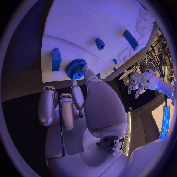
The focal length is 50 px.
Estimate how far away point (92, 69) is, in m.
0.18
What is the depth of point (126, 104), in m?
2.18
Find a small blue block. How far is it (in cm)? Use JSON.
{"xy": [56, 59], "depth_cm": 5.6}
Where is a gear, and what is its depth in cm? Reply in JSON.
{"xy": [76, 68], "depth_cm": 11.5}
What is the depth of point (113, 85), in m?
1.91
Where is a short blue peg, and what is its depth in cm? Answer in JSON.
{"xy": [99, 44], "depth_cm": 6.5}
